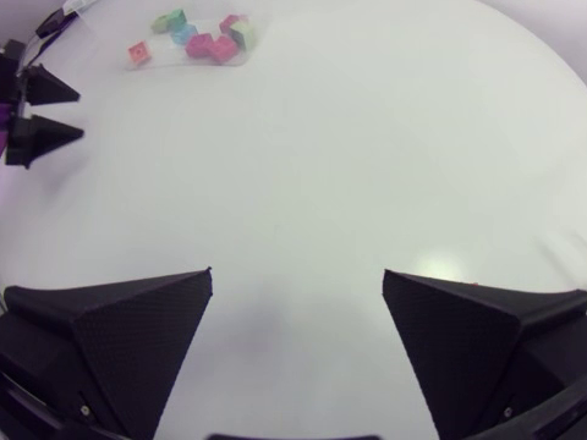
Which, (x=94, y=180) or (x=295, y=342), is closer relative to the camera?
(x=295, y=342)

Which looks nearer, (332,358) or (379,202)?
(332,358)

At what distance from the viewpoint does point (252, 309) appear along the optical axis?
0.236 metres

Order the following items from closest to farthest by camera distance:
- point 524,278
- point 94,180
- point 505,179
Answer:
point 524,278 → point 505,179 → point 94,180

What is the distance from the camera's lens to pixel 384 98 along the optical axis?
0.951 ft

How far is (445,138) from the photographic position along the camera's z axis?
0.267 m

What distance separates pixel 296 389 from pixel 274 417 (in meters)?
0.036

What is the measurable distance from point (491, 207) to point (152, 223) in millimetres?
359

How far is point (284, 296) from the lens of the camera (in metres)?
0.237

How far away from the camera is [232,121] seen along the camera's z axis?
29.9 cm

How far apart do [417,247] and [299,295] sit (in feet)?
0.380

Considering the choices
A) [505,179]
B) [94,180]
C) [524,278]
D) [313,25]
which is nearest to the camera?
[524,278]

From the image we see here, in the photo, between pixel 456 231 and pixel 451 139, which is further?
pixel 451 139

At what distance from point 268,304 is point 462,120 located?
297 mm

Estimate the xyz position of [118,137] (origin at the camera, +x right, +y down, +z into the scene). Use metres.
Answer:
(-0.242, -0.110, 0.316)

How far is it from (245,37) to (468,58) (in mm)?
329

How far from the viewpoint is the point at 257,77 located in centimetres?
31.7

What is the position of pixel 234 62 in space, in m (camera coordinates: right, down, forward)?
(-0.081, -0.208, 0.322)

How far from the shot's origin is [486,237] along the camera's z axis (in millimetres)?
231

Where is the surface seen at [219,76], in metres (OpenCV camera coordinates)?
(-0.100, -0.190, 0.326)

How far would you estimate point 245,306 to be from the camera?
0.237 metres

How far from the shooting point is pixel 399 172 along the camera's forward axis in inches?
10.26

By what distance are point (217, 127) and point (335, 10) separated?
0.289m
